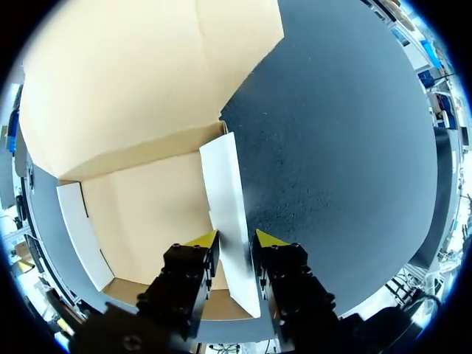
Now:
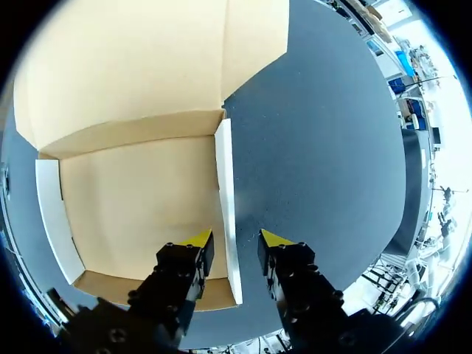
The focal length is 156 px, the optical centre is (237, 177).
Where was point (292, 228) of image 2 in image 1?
[306, 236]
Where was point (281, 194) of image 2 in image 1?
[293, 199]
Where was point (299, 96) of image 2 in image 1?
[312, 86]
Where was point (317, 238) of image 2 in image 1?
[335, 247]
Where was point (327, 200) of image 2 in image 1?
[349, 206]
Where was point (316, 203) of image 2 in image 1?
[335, 209]
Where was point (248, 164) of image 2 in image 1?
[255, 167]
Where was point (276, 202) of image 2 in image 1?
[287, 208]
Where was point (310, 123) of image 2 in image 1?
[328, 116]
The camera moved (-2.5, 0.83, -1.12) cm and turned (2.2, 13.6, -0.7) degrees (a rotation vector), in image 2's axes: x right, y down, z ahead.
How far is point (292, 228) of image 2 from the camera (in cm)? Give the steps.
Match in image 1: (306, 236)
Lens distortion: too large to triangulate
Depth ≈ 14.9 cm
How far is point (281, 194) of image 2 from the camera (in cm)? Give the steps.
Match in image 1: (293, 199)
Lens distortion: small
With the camera's turn undone = (293, 199) rotated by (-2.2, -13.6, 0.7) degrees = (254, 204)
Disparity in x = 254 - 281 = -27 px
Pixels from centre = 254 - 237 = 17 px
Depth = (focal length × move right - pixels from centre × move ahead) / disparity = (156 × (-2.5) - 17 × (-1.12)) / (-27) = (-390 - (-19.04)) / (-27) = -370.96 / (-27) = 13.7 cm
